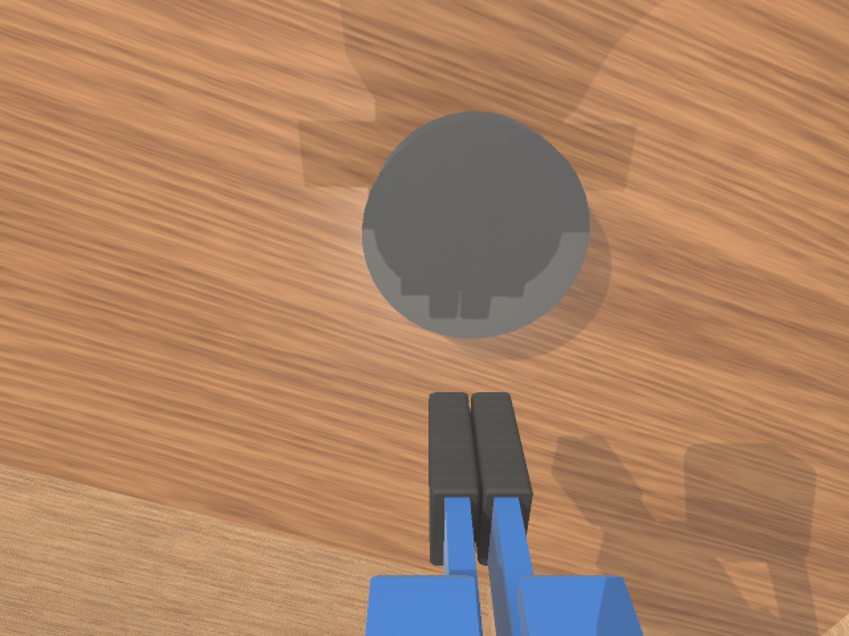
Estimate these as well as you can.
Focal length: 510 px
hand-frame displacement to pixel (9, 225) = 146 millimetres left, 21 millimetres up and 73 millimetres forward
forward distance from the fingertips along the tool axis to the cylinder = 48 millimetres
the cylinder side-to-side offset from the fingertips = 5 millimetres right
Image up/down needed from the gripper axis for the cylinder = up
